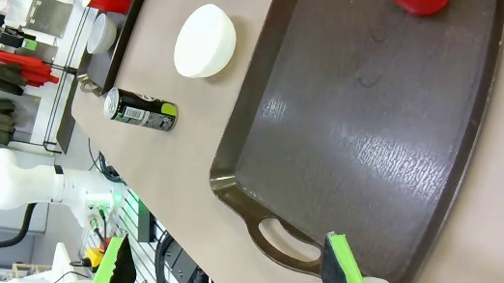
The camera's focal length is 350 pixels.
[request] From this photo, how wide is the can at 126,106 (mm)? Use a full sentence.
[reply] Measured across, the can at 126,106 comes to 48 mm.
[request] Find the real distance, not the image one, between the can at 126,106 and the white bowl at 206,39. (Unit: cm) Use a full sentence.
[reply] A straight line from the can at 126,106 to the white bowl at 206,39 would be 16.0 cm long.
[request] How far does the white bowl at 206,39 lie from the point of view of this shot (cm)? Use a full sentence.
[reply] The white bowl at 206,39 appears at a camera distance of 47.8 cm.
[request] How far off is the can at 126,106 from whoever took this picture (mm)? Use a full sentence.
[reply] From the lens, the can at 126,106 is about 525 mm away.
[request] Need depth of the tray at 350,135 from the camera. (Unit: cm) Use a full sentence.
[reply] The estimated depth of the tray at 350,135 from the camera is 33.9 cm.
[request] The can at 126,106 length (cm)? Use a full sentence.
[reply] A ruler laid along the can at 126,106 would read about 12.2 cm.
